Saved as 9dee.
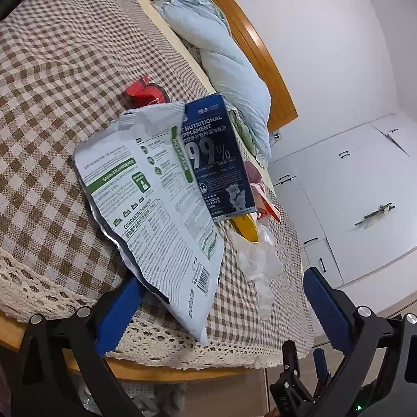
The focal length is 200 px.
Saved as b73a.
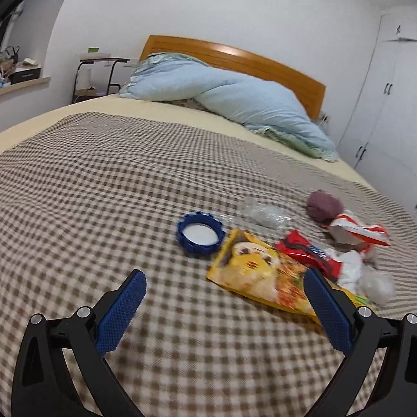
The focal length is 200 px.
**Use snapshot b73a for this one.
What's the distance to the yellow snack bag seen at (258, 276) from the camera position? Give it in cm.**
18.4 cm

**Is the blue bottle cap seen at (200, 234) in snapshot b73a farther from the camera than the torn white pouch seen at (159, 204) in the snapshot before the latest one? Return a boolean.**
True

